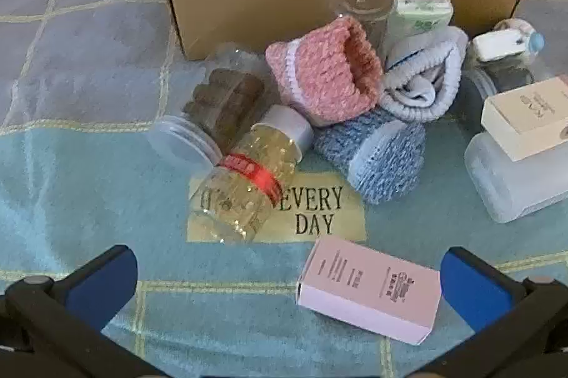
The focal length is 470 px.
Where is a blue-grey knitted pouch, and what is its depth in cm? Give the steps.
Location: (377, 158)
Edges: (336, 170), (426, 140)
Size in pixels = sqrt((426 - 336)**2 + (170 - 140)**2) = 95 px
Physical size ~ 6.3 cm
Distance from the camera = focal length * physical size / size in pixels = 470 * 6.3 / 95 = 31.2 cm
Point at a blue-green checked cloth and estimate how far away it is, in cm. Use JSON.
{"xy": [45, 171], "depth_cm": 32.3}
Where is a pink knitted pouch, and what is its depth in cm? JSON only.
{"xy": [327, 71], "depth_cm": 28.3}
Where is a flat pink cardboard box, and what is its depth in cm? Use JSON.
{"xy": [367, 289], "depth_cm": 25.1}
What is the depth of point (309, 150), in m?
0.339
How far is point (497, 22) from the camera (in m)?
0.377
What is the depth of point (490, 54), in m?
0.317
